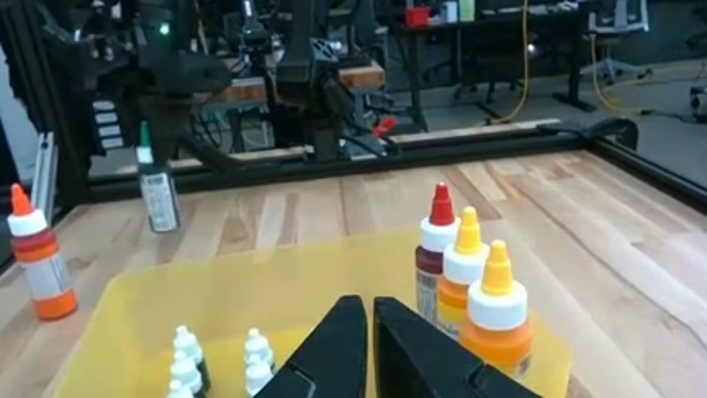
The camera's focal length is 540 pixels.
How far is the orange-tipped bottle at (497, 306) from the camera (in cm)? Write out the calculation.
Physical size ≈ 2.7 cm
Edge pixels: (469, 300), (528, 314)
Size in pixels = √((528 − 469)² + (314 − 300)²) = 61 px
Depth = focal length × physical size ÷ size in pixels = 540 × 2.7 ÷ 61 = 23.9 cm
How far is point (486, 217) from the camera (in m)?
0.57
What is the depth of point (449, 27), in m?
4.04
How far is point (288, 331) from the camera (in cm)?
41.5
